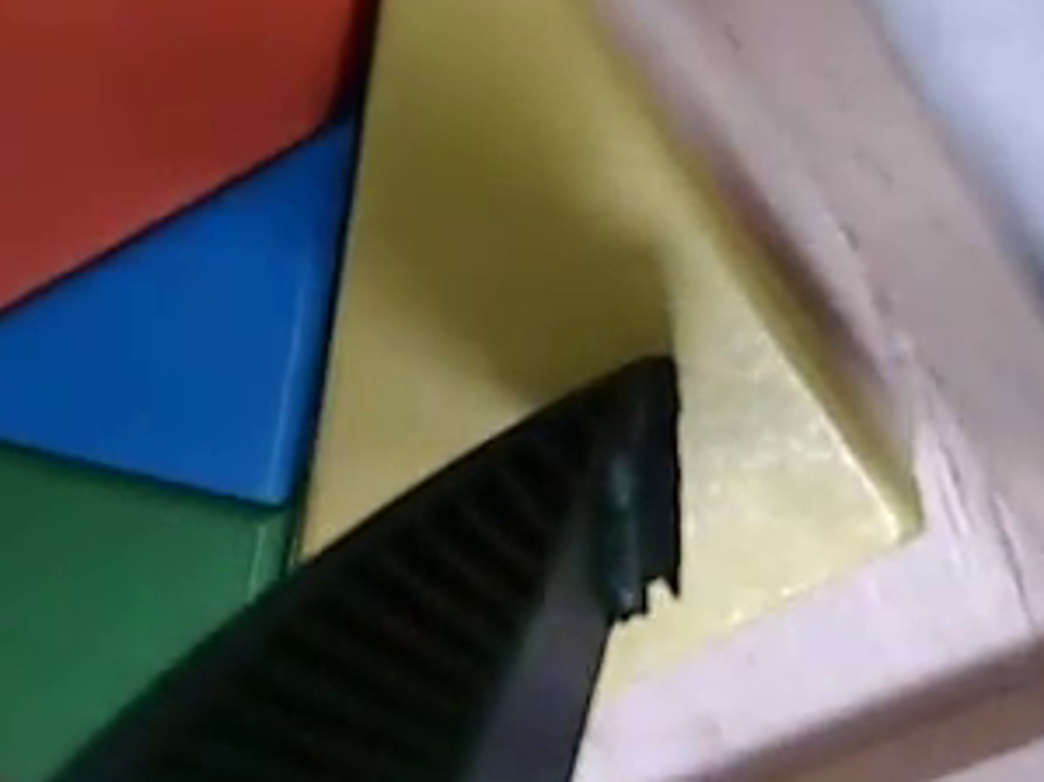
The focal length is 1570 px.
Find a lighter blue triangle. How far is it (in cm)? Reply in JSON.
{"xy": [165, 361], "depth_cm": 13.7}
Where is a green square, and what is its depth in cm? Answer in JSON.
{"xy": [19, 588], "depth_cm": 14.7}
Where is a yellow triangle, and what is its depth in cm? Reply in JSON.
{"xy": [539, 246], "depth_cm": 13.2}
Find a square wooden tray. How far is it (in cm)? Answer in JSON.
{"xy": [1017, 668], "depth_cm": 15.4}
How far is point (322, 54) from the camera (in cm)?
12.6
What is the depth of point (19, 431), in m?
0.140
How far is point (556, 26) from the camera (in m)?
0.123
